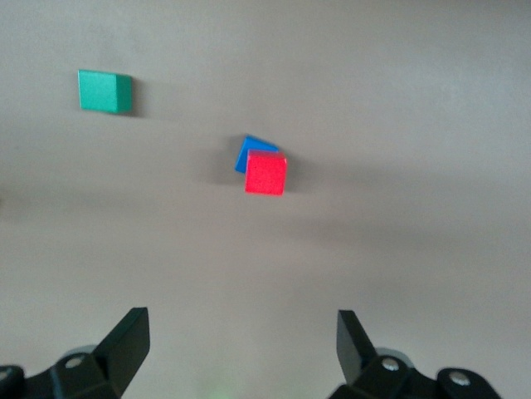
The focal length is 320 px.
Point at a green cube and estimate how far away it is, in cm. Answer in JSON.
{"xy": [104, 91], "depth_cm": 41.3}
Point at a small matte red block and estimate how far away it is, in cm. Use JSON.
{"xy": [266, 165], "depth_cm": 39.4}
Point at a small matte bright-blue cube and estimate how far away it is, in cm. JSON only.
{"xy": [251, 143], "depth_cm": 44.7}
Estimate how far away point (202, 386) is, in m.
0.644
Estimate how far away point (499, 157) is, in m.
0.514
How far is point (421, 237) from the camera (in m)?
0.554
